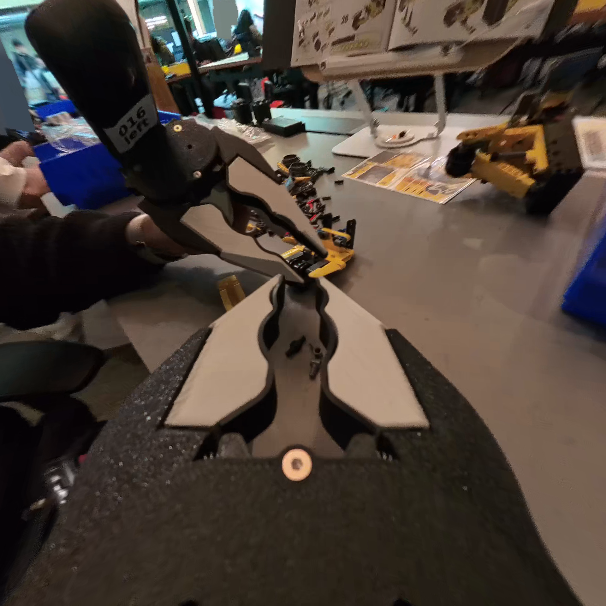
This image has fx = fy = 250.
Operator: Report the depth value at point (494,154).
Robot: approx. 29.0 cm
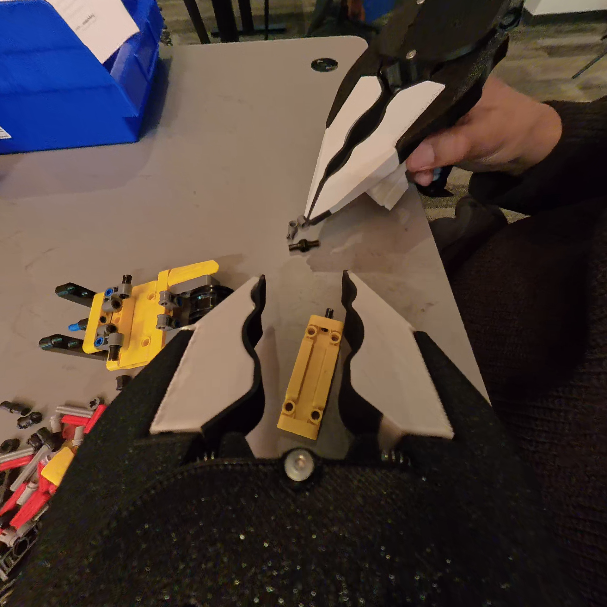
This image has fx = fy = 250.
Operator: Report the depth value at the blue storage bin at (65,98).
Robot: approx. 22.2 cm
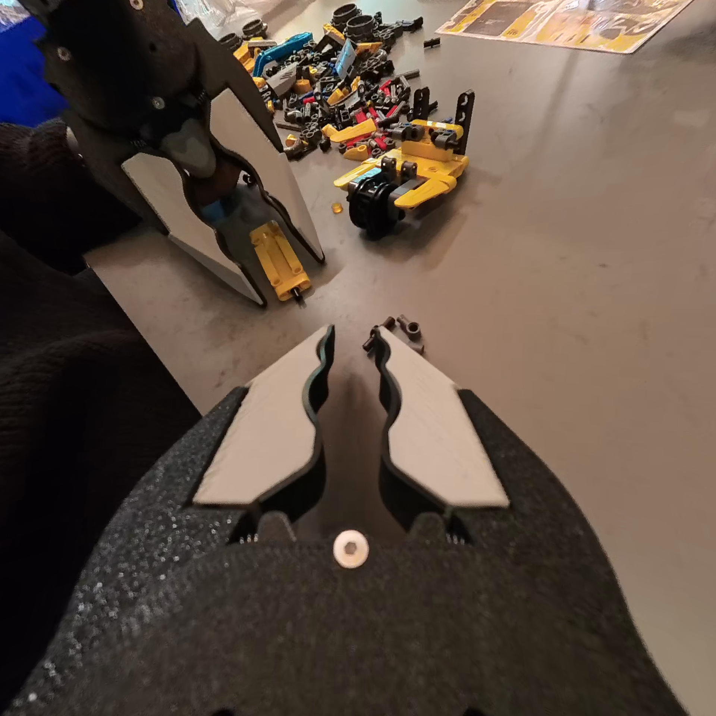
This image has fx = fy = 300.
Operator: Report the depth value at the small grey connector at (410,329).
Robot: approx. 16.4 cm
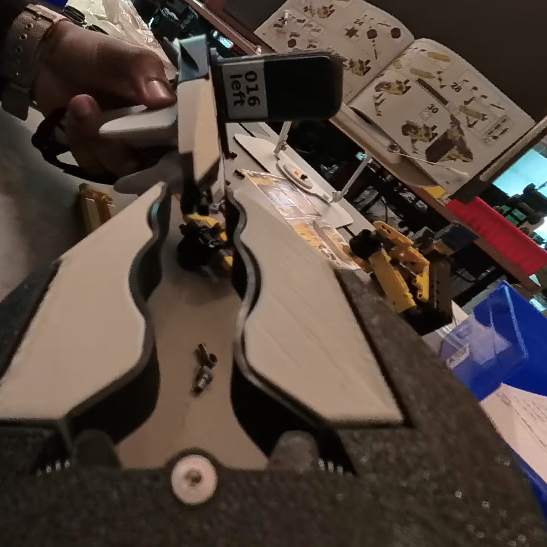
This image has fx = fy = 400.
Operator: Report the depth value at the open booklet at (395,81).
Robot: approx. 52.4 cm
